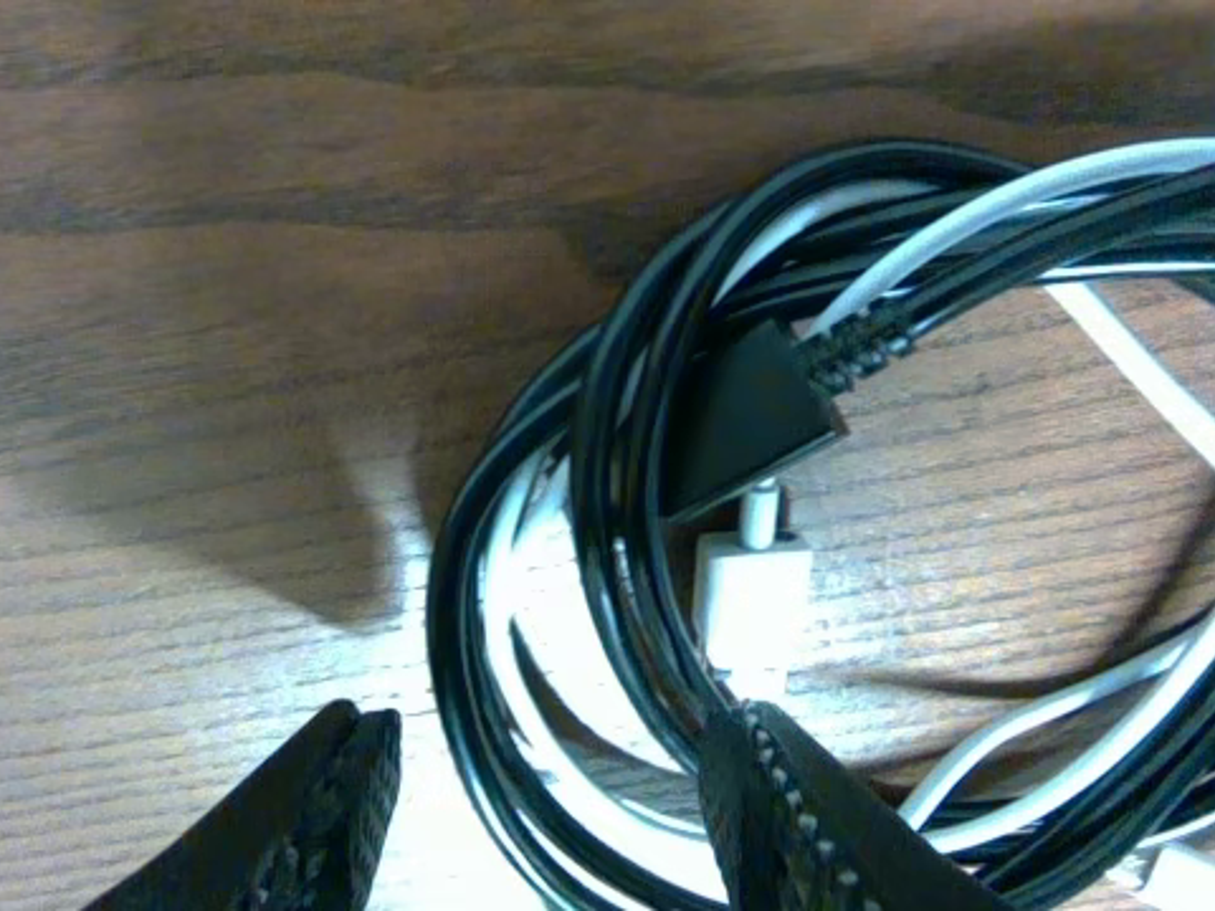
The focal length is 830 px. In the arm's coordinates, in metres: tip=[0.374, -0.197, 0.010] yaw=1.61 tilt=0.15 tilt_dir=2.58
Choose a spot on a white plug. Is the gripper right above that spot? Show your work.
White plug: pixel (753, 568)
Spot straight below the gripper: (536, 674)
Offset right in the image ≈ 0.026 m
Offset up in the image ≈ 0.018 m
Image right, in the arm's axes = (cos(yaw), sin(yaw)) = (cos(1.61), sin(1.61)) = (-0.039, 0.999)
Image up, in the arm's axes = (-sin(yaw), cos(yaw)) = (-0.999, -0.039)
Move = offset right × image right + offset up × image up = 0.026 × (-0.039, 0.999) + 0.018 × (-0.999, -0.039) = (-0.019, 0.025) m
New position = tip + move = (0.374, -0.197) + (-0.019, 0.025) = (0.355, -0.172) m
Distance to move = √((-0.019)² + 0.025²) = 0.031 m
Lined up (within 0.02 m)? 0.031 ≥ 0.02, so no
